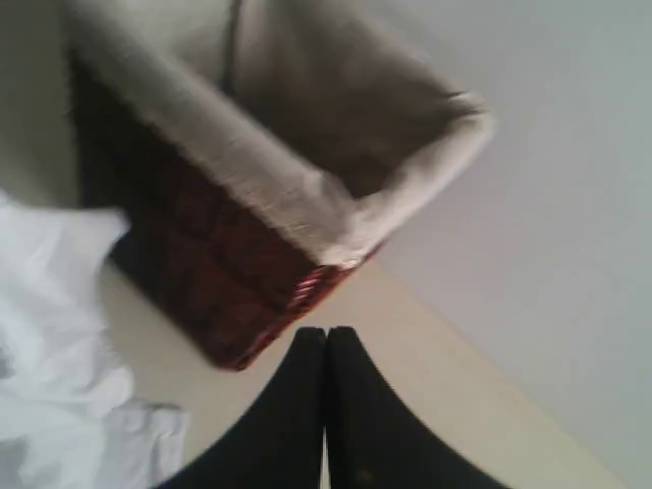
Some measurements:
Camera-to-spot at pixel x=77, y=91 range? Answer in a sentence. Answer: In this image, the depth of the spot at pixel x=77, y=91 is roughly 0.426 meters.
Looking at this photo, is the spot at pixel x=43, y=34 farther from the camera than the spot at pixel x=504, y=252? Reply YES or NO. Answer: YES
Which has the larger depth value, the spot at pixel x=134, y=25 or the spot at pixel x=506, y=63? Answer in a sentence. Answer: When the spot at pixel x=134, y=25 and the spot at pixel x=506, y=63 are compared by camera distance, the farther is the spot at pixel x=506, y=63.
